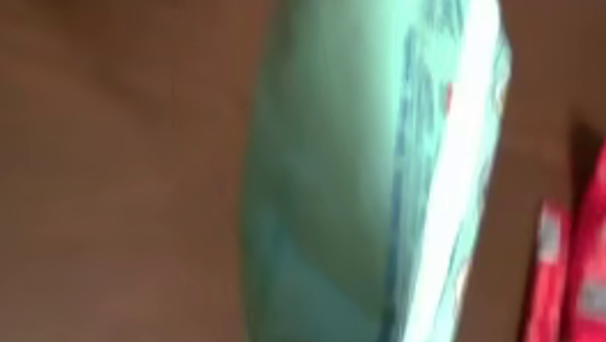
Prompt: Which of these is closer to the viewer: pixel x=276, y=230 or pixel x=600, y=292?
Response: Pixel x=276, y=230

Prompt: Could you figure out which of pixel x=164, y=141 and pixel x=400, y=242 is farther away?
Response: Pixel x=164, y=141

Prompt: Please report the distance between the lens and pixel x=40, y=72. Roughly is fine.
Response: About 0.36 m

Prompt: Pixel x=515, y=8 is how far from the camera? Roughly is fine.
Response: About 0.55 m

